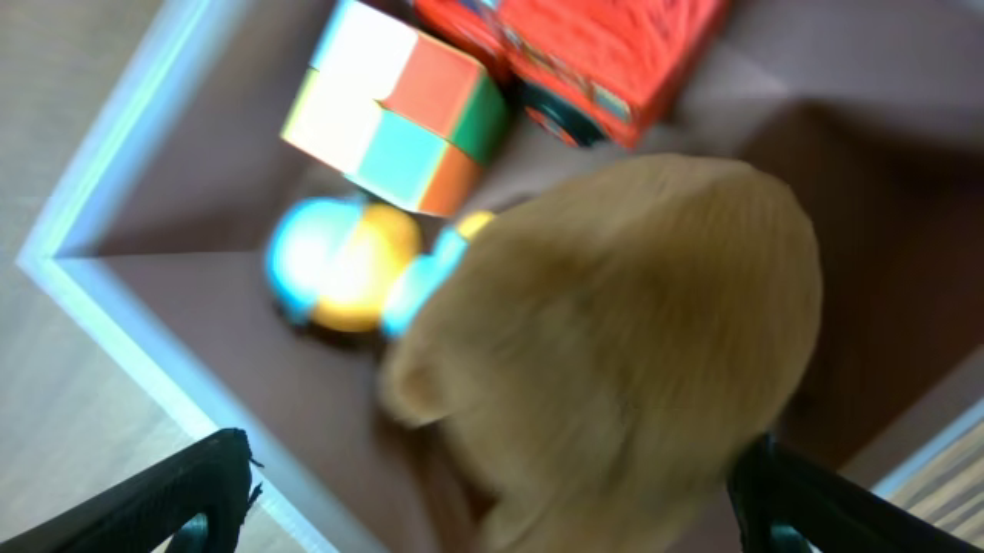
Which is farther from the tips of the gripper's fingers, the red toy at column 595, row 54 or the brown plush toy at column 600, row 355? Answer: The red toy.
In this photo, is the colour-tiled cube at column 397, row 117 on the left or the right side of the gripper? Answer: Left.
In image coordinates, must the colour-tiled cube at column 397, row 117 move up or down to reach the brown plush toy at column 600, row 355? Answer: Down.
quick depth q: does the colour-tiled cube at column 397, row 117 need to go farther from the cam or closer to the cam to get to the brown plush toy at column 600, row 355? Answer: Closer.
